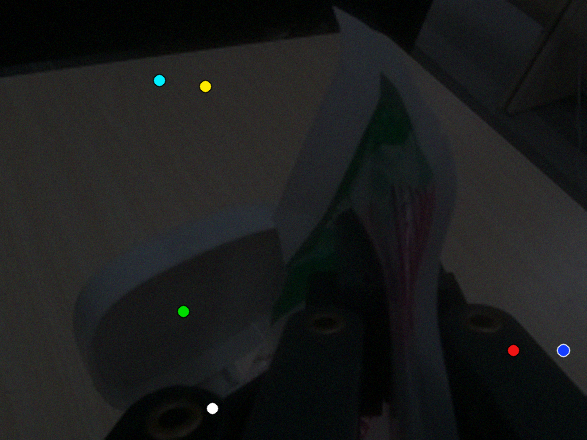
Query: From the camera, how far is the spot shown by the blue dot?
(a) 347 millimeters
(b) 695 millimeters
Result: (a)
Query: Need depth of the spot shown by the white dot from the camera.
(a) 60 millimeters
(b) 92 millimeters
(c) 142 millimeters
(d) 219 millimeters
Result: (a)
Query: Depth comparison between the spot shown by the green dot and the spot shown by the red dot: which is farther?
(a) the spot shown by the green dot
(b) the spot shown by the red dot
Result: (a)
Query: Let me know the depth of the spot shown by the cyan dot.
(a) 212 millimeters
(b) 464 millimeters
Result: (b)
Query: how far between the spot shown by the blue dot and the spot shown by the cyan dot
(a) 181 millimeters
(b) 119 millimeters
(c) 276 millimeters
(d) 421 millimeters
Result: (d)
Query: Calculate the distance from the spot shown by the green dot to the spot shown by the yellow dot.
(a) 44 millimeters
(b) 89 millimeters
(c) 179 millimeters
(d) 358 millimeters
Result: (d)
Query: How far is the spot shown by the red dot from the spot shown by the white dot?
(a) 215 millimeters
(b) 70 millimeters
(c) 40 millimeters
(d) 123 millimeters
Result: (c)
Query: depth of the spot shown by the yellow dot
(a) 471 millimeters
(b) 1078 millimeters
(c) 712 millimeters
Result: (a)
